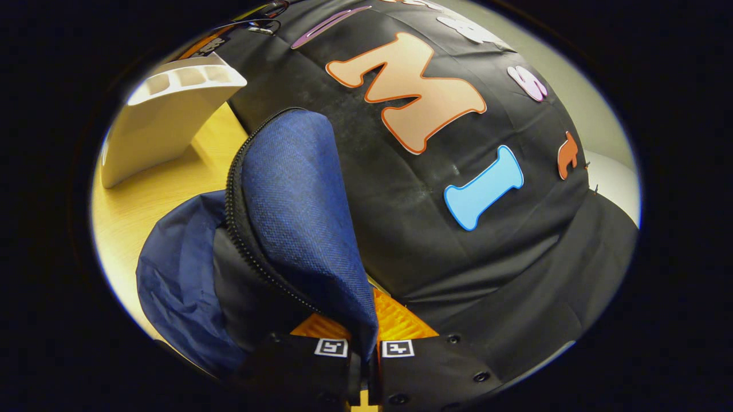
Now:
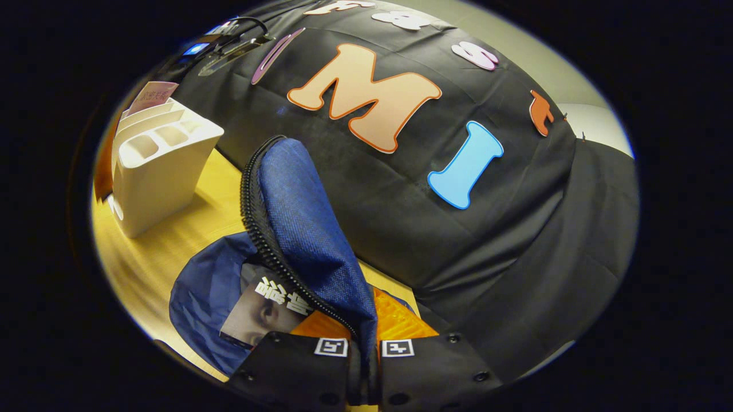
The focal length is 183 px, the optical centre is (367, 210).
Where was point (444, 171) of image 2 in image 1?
[463, 188]
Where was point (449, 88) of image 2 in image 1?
[494, 106]
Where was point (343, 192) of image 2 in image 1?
[353, 182]
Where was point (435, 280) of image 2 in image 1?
[418, 292]
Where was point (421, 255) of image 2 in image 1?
[411, 266]
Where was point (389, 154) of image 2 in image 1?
[414, 155]
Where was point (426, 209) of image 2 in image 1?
[433, 221]
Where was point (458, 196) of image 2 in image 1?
[468, 217]
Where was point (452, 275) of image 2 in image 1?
[434, 291]
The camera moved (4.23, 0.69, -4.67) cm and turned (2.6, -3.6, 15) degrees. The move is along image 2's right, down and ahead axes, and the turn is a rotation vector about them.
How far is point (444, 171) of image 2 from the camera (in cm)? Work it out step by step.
Same point in image 1: (463, 188)
Lens distortion: too large to triangulate
Depth: about 47.9 cm
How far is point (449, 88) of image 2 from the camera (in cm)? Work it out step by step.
Same point in image 1: (494, 106)
Lens distortion: too large to triangulate
Depth: about 39.7 cm
